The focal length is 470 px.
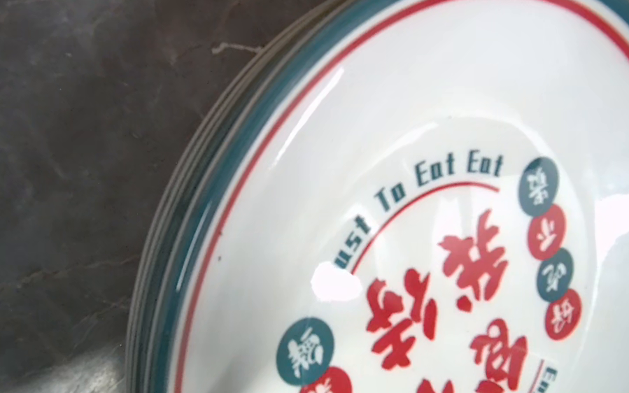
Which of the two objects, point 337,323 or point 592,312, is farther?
point 592,312

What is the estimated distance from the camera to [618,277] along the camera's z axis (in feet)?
0.61

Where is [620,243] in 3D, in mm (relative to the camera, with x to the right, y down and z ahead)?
(110, 17, 182)

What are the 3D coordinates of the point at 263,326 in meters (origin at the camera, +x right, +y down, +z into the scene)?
(-0.013, 0.030, 0.114)

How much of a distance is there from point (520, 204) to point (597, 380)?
0.08 meters

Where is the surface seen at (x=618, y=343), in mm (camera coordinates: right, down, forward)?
(115, 53, 189)

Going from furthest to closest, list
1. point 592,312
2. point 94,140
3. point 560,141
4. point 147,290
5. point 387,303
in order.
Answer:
point 592,312, point 560,141, point 387,303, point 94,140, point 147,290

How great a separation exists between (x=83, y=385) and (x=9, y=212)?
1.92 inches

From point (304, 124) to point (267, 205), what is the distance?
19 millimetres

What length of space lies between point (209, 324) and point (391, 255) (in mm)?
60

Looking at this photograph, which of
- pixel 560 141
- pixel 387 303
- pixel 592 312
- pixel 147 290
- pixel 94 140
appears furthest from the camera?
pixel 592 312

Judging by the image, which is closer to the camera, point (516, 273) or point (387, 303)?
point (387, 303)

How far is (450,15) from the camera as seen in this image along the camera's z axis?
120 millimetres

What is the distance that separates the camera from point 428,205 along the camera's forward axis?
142 mm

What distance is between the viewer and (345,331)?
0.13 meters

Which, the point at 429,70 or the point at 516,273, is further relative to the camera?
the point at 516,273

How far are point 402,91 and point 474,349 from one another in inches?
3.47

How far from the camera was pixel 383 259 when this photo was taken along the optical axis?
0.14 metres

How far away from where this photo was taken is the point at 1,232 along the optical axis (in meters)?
0.11

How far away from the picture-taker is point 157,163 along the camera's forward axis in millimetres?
126

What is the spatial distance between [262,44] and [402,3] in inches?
1.75

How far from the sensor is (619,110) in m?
0.16

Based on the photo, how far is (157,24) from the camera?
12.2 centimetres
